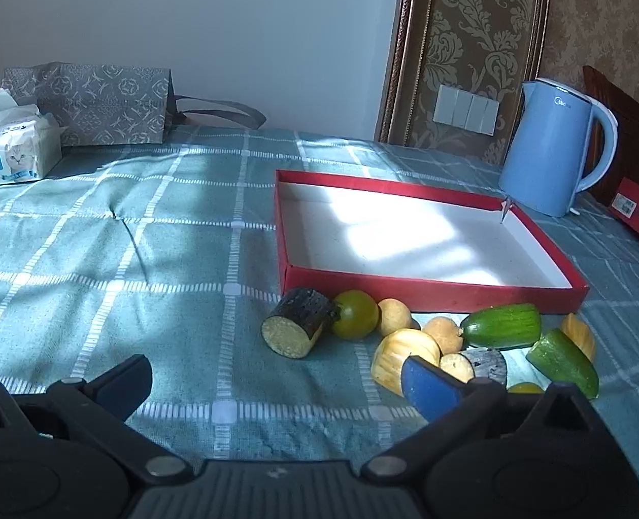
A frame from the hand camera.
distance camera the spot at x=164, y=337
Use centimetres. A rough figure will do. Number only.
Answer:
22
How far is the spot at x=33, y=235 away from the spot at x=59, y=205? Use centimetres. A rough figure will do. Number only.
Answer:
6
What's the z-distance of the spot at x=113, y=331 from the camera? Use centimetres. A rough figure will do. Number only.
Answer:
21
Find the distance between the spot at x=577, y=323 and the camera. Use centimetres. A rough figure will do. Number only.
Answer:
28
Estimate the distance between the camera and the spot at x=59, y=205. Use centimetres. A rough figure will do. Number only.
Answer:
33
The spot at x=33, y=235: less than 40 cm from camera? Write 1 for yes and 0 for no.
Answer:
1
